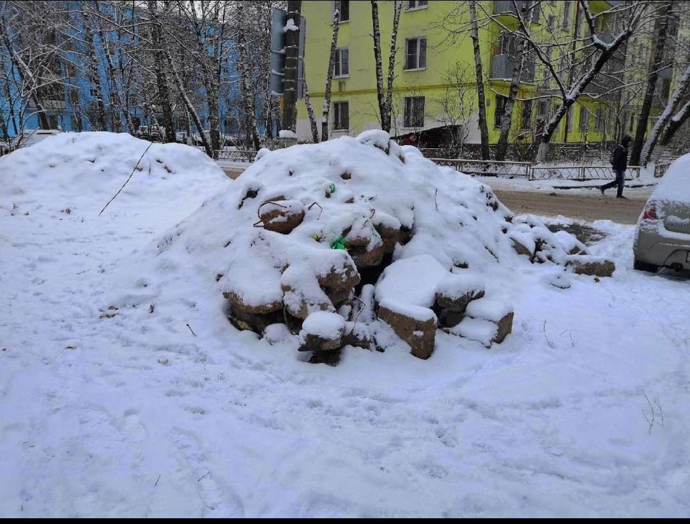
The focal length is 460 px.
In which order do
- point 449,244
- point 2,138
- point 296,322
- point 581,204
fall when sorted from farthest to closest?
point 2,138 > point 581,204 > point 449,244 > point 296,322

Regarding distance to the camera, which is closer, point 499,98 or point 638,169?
point 638,169

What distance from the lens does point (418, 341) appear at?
3.90 m

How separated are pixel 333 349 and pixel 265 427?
1.02 meters

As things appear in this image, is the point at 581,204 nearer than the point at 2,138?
Yes

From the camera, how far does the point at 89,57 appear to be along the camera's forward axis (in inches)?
1040

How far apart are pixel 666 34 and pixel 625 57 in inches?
220

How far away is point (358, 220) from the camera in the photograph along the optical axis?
187 inches

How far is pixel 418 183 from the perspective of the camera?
6.08 metres

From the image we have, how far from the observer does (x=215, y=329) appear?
4383mm

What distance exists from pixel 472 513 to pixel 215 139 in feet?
85.4

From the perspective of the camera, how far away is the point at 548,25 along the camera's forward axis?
1814cm

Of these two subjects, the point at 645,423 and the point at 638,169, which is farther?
the point at 638,169

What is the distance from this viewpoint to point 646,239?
6.36 m

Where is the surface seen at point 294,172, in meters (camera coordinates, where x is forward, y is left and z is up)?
(5.70, 0.63, 1.11)

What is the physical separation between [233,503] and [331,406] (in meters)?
1.02

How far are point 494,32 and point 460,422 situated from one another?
90.0ft

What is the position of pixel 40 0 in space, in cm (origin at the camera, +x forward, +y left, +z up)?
(2544, 1688, 1447)

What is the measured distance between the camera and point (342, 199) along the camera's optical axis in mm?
5137

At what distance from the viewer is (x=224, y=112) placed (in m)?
43.1

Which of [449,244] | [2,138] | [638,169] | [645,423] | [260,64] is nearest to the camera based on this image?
[645,423]

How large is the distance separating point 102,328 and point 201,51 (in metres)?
22.8

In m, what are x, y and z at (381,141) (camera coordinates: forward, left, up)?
(6.34, -0.50, 1.66)
